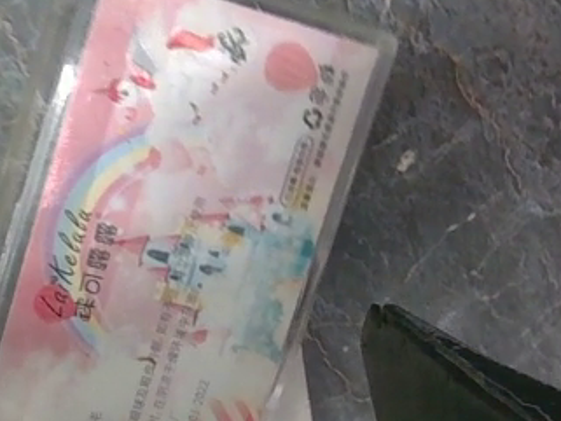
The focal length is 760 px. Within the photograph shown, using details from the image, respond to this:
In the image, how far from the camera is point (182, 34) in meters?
0.133

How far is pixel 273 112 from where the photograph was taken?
5.41 inches

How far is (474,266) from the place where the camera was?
179mm

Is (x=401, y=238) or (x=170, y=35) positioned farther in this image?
(x=401, y=238)

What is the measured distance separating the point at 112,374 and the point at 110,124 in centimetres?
4.6

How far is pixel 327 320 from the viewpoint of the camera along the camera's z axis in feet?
0.573

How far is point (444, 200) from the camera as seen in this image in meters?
0.172

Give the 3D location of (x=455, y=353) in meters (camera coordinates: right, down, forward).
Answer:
(0.026, 0.022, 0.119)

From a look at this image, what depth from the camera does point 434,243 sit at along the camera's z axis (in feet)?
0.574

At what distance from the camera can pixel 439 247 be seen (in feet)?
0.576

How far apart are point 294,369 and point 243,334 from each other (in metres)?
0.034

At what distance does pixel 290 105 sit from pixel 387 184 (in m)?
0.038

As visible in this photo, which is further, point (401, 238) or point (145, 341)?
point (401, 238)

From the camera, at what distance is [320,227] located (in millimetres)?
140

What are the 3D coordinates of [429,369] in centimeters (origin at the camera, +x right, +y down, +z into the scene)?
(2.2, 2.4, 11.8)

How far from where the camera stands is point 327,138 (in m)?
0.139

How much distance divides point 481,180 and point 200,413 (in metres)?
0.080

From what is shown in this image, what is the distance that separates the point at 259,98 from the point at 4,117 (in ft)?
0.170

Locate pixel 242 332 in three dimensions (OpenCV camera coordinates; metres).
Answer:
(-0.007, 0.023, 0.140)

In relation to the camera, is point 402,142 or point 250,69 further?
point 402,142
